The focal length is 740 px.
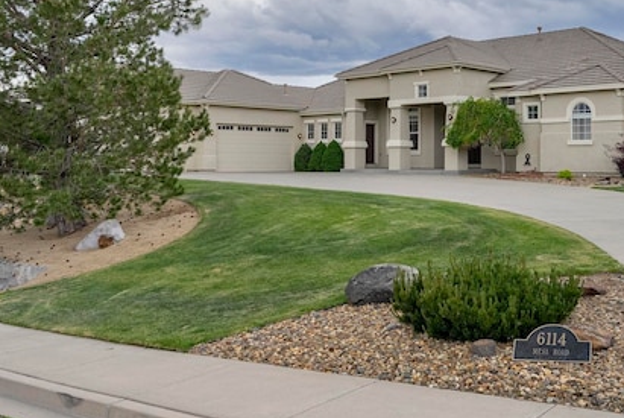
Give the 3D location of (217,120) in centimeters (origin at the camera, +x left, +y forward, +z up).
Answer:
(503, 4007, 475)

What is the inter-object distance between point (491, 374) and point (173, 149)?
11421 mm

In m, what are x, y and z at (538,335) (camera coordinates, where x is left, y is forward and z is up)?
(-1.95, 6.28, -1.09)

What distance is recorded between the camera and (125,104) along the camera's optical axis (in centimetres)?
1529

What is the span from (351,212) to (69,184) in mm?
5767

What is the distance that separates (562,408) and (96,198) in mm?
12103

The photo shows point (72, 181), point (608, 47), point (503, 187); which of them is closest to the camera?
point (72, 181)

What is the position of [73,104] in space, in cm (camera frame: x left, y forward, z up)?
(457, 1460, 203)

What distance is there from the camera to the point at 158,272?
41.6 ft

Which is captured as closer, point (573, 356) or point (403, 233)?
point (573, 356)

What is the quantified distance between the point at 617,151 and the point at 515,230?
51.9ft

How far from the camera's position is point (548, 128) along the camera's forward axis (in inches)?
1127

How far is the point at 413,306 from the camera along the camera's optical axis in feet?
24.4

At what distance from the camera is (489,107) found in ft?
96.8

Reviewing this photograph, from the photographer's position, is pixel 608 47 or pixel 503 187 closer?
pixel 503 187

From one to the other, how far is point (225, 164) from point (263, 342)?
33009 millimetres

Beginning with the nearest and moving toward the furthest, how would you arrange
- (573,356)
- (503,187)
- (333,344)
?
(573,356) < (333,344) < (503,187)

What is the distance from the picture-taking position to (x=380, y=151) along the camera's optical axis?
4037 centimetres

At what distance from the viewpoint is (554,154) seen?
93.1ft

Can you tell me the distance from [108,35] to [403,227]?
7199 millimetres

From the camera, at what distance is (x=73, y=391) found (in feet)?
22.5

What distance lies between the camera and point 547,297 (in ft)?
22.9
